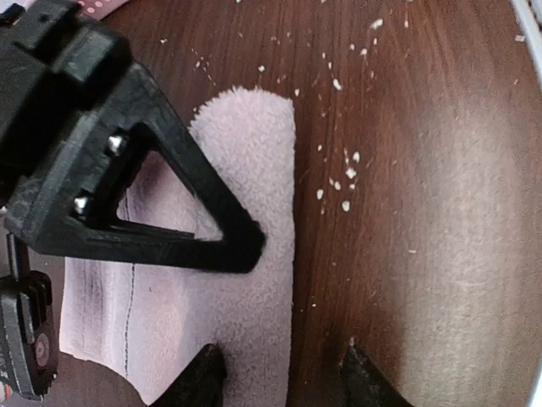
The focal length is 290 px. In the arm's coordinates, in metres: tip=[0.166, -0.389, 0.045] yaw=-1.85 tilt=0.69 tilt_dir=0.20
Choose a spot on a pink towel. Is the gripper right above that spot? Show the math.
Pink towel: pixel (138, 320)
Where the gripper would land: (306, 337)
Gap right in the image ≈ -0.088 m
Gap up in the image ≈ 0.001 m
Image right, in the arm's axes = (cos(yaw), sin(yaw)) = (cos(-1.85), sin(-1.85)) = (-0.276, -0.961)
Image up, in the arm's axes = (-sin(yaw), cos(yaw)) = (0.961, -0.276)
Move = gap right × image right + gap up × image up = -0.088 × (-0.276, -0.961) + 0.001 × (0.961, -0.276) = (0.025, 0.084) m
Target = tip + move = (0.166, -0.389) + (0.025, 0.084) = (0.191, -0.305) m
Length of the move = √(0.025² + 0.084²) = 0.088 m
Lined up (within 0.02 m)? 0.088 ≥ 0.02, so no
